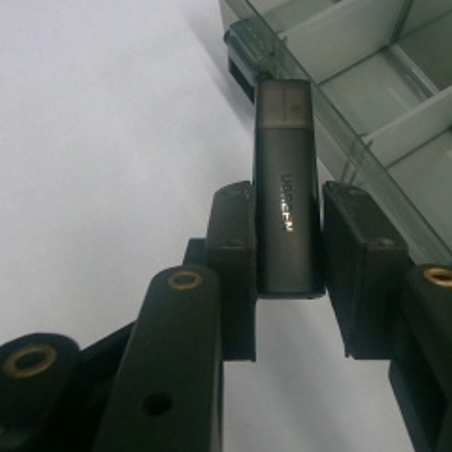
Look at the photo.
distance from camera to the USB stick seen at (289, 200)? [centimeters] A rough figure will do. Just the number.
10
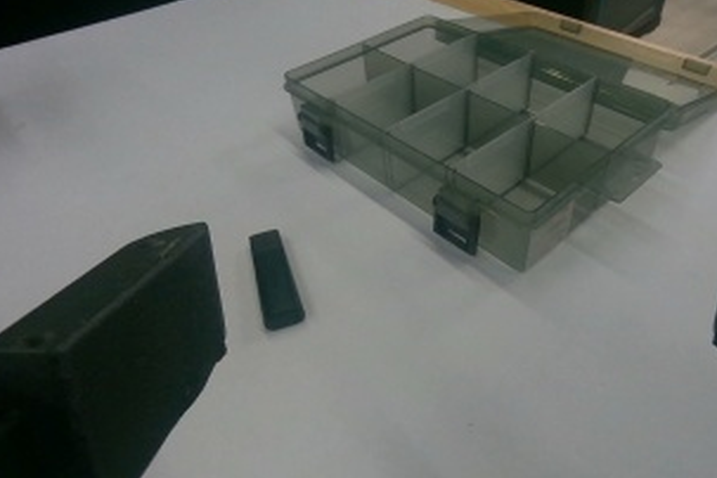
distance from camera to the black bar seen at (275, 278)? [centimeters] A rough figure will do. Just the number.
24
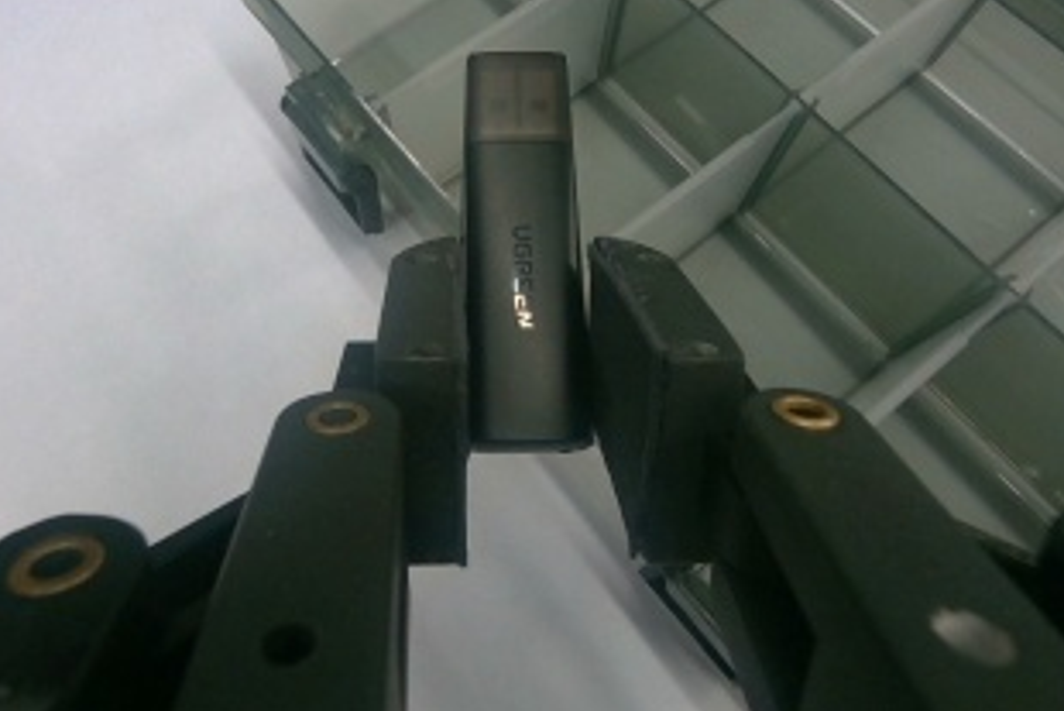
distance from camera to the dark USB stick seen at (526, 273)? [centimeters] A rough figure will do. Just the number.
10
